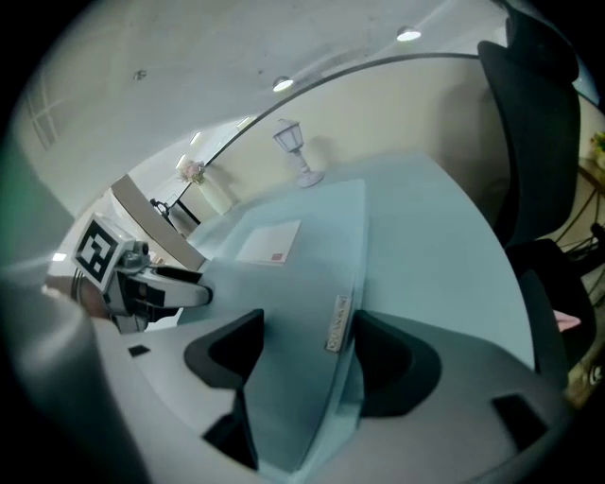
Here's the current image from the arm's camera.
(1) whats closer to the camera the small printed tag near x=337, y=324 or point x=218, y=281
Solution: The small printed tag near x=337, y=324, I think.
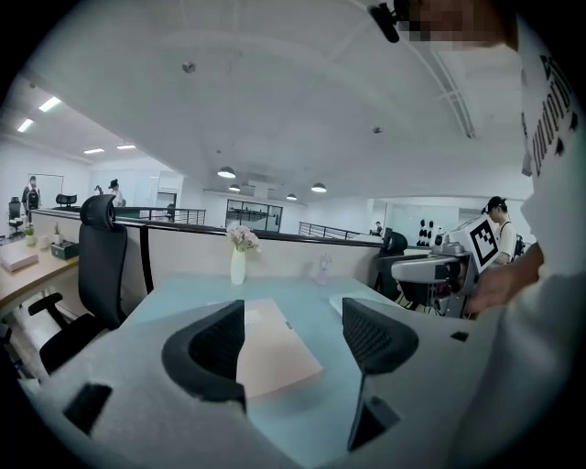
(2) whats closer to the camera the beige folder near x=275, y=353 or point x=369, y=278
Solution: The beige folder near x=275, y=353, I think.
